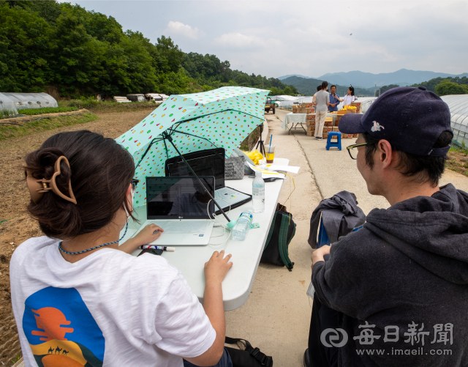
Q1. Which object has the greater depth, the laptop keyboard at (183,226) or the black backpack at (279,239)?
A1. The black backpack

Q2. What's the range from the camera to the green floral umbrella at (193,127) (metres)? Round it.
A2. Around 1.6m

